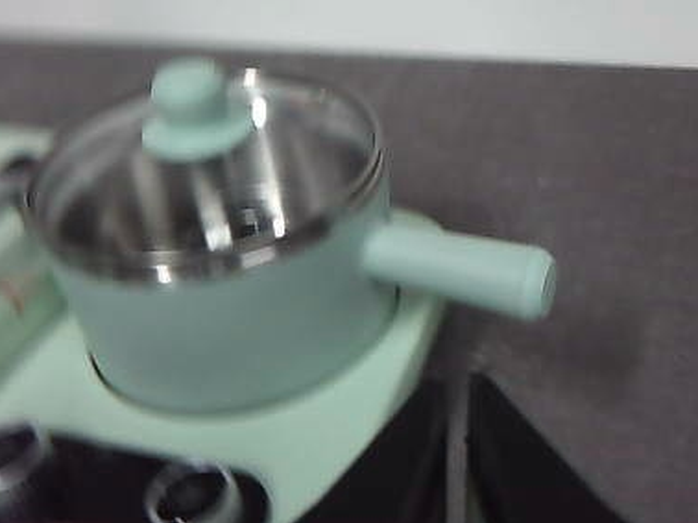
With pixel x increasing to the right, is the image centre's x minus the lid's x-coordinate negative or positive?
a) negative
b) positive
b) positive
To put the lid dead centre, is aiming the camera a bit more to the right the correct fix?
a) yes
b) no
b) no
